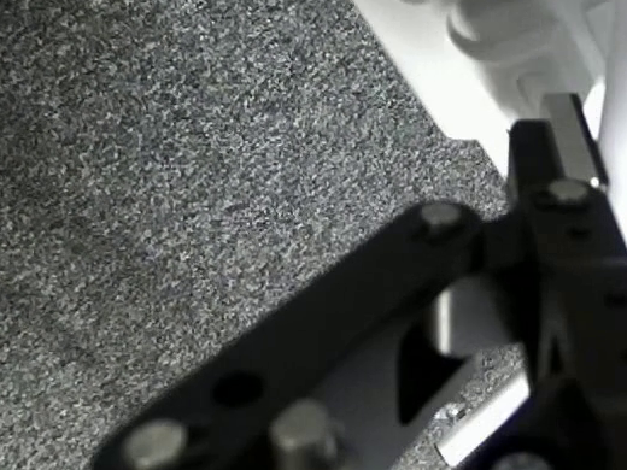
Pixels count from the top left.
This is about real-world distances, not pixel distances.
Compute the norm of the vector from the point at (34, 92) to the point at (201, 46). 16.2 cm.
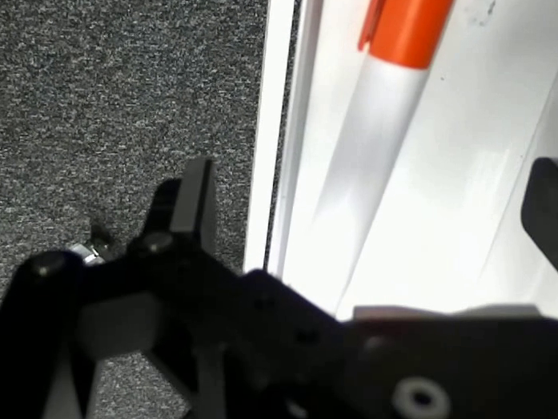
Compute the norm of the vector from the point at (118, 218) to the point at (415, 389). 88.8 cm.
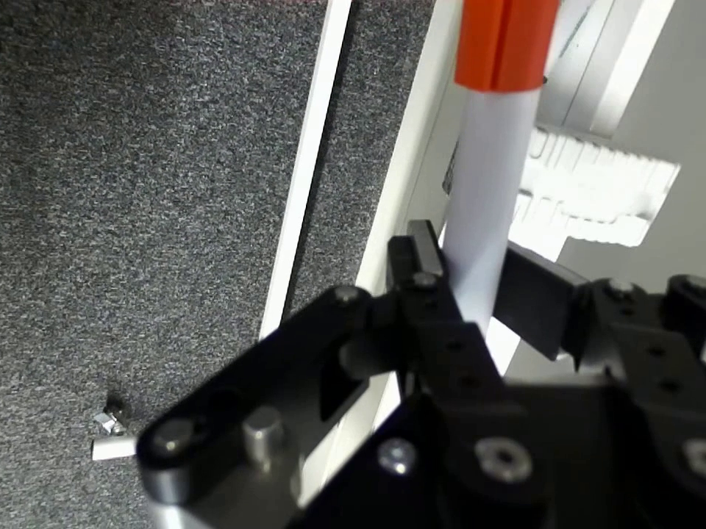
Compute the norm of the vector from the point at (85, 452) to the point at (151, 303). 38.0 cm.
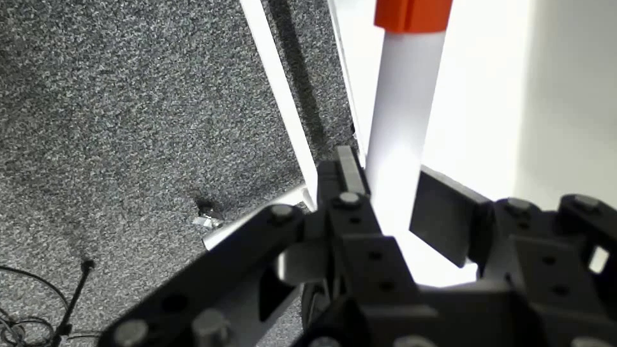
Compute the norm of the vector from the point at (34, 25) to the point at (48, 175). 28.9 cm.
